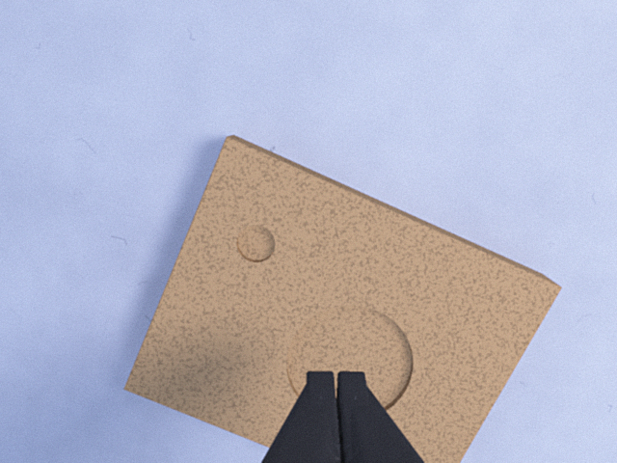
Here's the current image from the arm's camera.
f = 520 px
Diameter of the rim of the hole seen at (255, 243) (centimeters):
1.4 cm
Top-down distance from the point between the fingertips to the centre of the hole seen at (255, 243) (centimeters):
4.2 cm
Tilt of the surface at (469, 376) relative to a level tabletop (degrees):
0 degrees
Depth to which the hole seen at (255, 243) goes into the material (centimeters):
0.3 cm
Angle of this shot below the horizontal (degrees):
77 degrees
